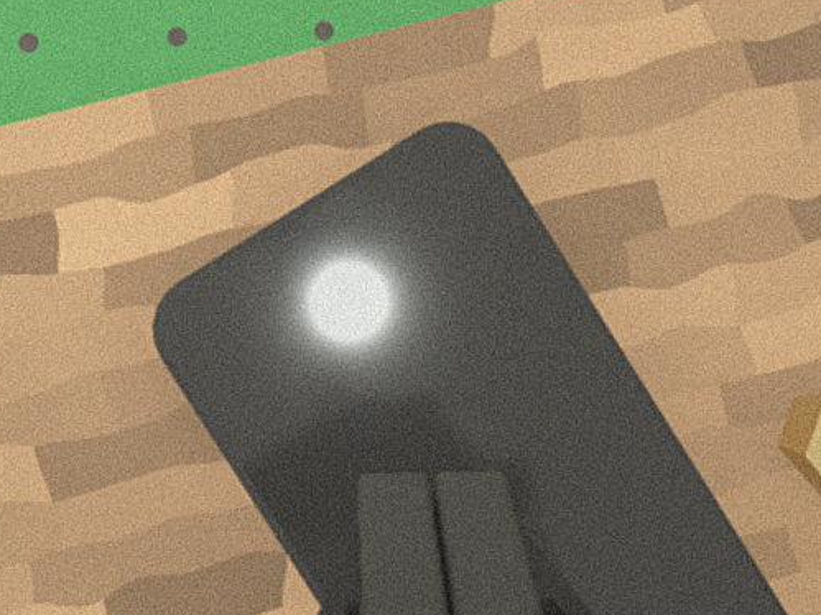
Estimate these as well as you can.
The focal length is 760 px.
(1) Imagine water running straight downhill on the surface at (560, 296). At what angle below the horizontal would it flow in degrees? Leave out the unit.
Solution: 0
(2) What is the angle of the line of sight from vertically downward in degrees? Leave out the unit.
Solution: 7
